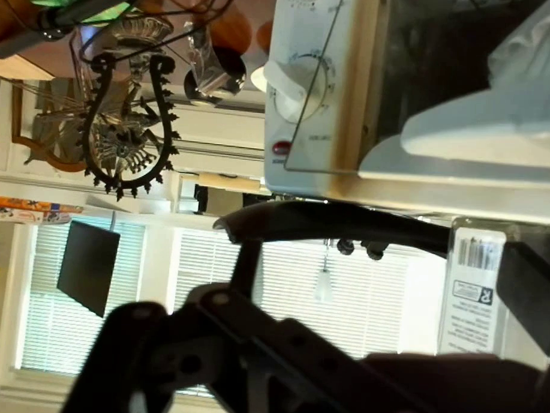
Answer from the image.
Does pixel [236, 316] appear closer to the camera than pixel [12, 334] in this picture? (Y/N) Y
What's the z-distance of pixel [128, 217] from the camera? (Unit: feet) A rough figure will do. 7ft
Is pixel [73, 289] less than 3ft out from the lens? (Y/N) N
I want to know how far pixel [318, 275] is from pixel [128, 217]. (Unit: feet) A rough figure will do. 3ft
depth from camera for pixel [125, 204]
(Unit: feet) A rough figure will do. 7ft
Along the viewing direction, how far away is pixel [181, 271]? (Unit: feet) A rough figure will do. 8ft
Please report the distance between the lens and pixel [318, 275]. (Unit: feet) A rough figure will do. 7ft
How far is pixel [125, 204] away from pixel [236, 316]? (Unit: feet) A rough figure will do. 7ft
